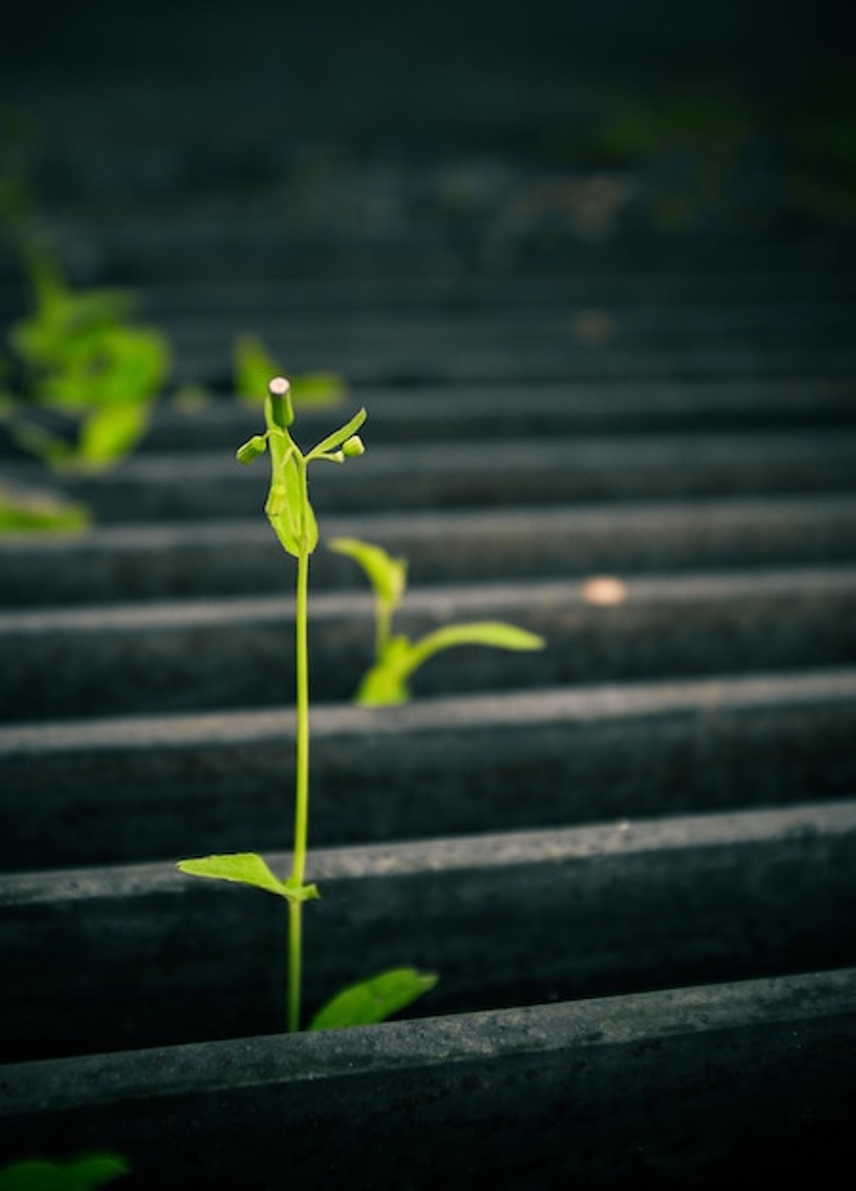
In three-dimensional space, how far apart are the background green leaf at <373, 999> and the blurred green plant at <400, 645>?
5 in
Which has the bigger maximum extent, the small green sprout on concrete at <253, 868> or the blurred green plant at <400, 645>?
the small green sprout on concrete
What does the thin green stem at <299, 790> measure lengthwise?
4 in
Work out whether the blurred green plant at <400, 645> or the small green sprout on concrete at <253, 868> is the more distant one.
the blurred green plant
